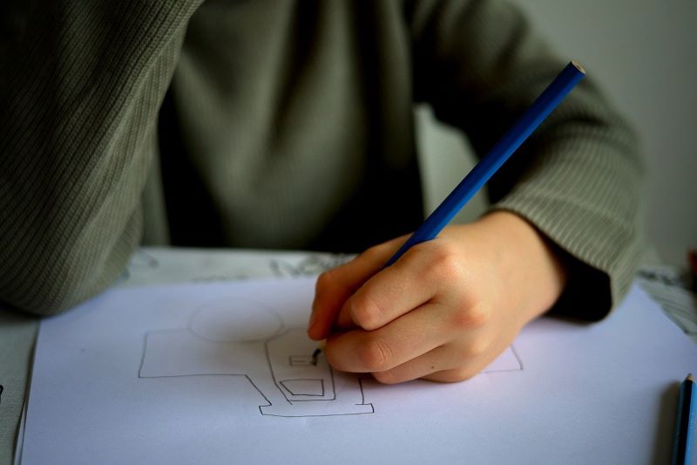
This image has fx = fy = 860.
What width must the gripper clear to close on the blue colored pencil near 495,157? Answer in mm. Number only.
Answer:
7
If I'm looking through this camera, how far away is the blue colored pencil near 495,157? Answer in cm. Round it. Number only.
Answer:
36
